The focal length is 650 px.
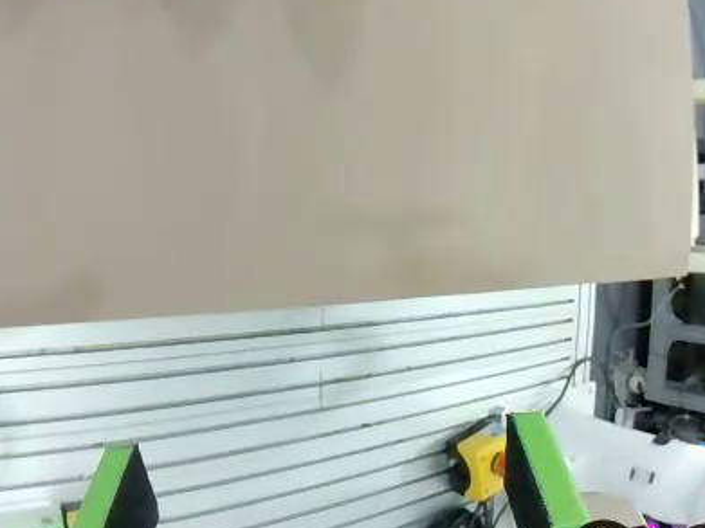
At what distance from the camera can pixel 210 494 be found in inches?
24.84

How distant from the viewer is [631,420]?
2.679m

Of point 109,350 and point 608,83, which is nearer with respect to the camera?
point 109,350

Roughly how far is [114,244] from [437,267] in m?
0.299

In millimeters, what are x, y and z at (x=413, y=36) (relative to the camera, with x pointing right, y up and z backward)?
(56, 202, -560)

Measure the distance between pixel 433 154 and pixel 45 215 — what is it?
0.341 metres

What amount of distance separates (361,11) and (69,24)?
24.4cm

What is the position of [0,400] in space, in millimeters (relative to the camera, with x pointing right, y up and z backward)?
(-299, -118, -498)

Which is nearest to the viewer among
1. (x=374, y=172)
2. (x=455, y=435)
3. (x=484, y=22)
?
(x=374, y=172)

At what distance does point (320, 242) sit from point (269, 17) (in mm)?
181

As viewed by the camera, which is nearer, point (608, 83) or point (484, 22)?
point (484, 22)

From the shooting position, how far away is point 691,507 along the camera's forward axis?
70.6 cm

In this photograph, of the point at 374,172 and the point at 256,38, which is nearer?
the point at 256,38

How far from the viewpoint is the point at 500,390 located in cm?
89.1

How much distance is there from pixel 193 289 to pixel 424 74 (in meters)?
0.282

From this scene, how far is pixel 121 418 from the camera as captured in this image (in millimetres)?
568

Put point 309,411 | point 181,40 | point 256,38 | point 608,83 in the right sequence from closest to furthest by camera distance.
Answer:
1. point 181,40
2. point 256,38
3. point 309,411
4. point 608,83

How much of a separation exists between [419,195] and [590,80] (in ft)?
1.045

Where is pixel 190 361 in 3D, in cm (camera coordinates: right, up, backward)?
(-15.3, -9.3, -60.6)

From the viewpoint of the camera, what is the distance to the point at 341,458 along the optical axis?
2.402 ft

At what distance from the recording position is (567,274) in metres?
0.731

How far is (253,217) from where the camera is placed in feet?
1.577

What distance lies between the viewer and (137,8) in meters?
0.408
